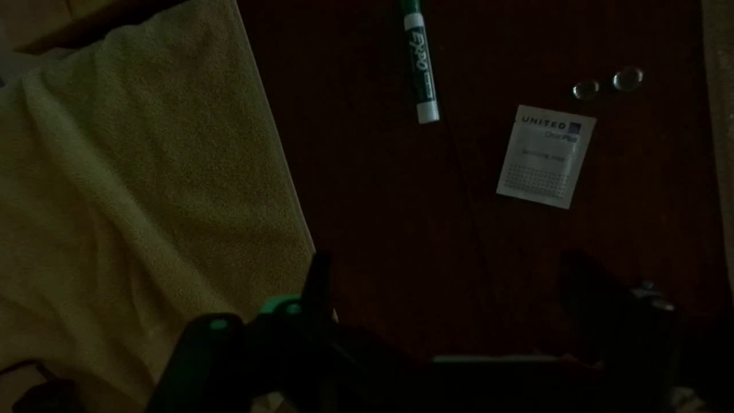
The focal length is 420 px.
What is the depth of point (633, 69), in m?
0.342
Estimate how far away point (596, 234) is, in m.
0.369
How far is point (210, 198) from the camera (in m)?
0.461
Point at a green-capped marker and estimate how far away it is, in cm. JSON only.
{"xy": [426, 104], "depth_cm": 37.8}
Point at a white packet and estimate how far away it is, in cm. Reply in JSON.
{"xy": [551, 133], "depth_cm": 36.6}
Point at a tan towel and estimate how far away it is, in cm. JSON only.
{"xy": [153, 236], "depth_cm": 47.6}
